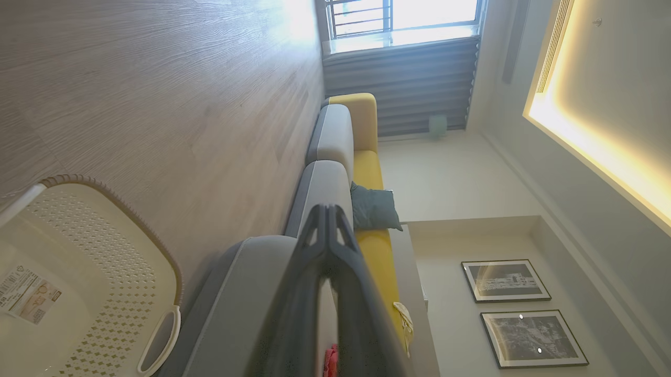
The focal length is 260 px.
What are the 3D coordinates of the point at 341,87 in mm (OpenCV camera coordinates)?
(112, -1293, 3525)

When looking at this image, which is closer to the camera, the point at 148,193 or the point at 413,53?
the point at 148,193

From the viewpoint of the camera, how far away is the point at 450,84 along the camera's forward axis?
3399 millimetres

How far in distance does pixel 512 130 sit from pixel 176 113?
3408 millimetres

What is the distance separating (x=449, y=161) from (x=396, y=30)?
70.05 inches

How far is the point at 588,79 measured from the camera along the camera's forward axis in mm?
2051

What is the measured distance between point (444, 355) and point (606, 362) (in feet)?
3.458

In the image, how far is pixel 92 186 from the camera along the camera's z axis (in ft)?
1.048

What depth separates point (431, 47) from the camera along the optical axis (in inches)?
124.30

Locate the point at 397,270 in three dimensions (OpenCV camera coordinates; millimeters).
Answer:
(501, 701, 1994)

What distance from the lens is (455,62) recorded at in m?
3.227

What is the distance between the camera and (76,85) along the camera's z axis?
1.431 ft

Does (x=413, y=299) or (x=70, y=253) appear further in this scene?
(x=413, y=299)

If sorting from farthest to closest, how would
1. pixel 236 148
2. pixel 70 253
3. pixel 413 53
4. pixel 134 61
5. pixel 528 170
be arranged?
pixel 413 53
pixel 528 170
pixel 236 148
pixel 134 61
pixel 70 253

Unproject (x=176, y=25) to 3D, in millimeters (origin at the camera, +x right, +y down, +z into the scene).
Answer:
(-438, -437, 697)

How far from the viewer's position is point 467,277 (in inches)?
84.97

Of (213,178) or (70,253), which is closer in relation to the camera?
(70,253)

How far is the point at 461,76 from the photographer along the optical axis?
10.914 feet

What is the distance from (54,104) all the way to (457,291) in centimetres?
246.6

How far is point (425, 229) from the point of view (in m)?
2.516

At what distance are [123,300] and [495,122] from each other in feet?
12.809

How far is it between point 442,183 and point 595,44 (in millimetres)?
1722

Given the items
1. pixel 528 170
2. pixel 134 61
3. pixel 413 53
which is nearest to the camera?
pixel 134 61
